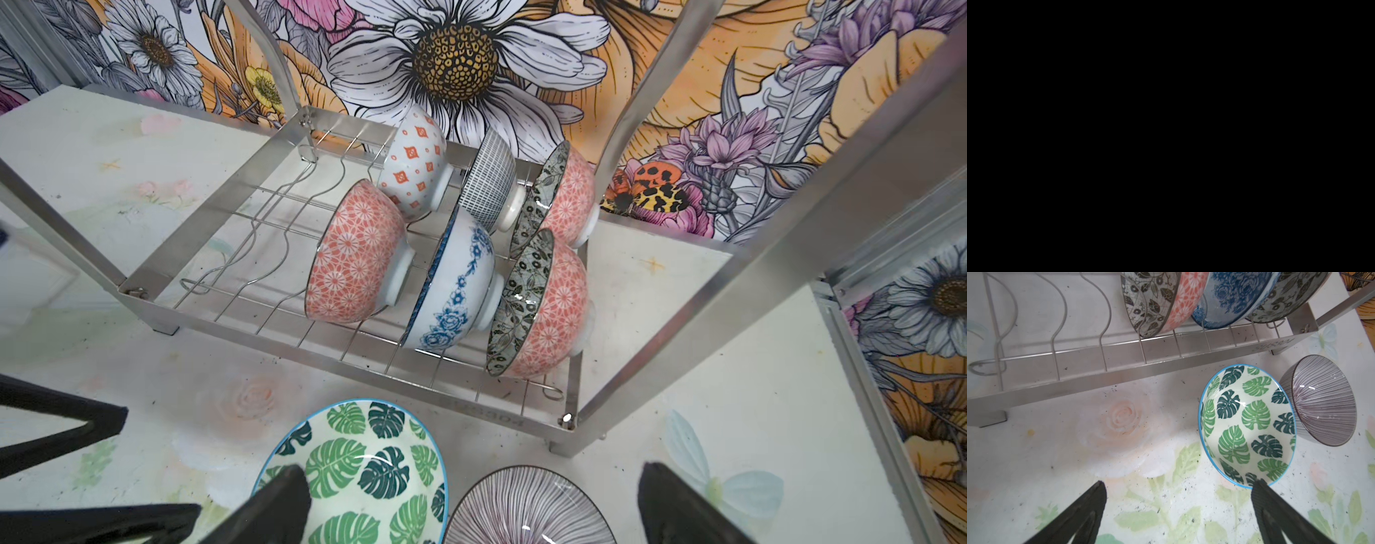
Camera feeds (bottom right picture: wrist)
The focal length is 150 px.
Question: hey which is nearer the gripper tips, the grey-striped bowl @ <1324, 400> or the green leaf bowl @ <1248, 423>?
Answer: green leaf bowl

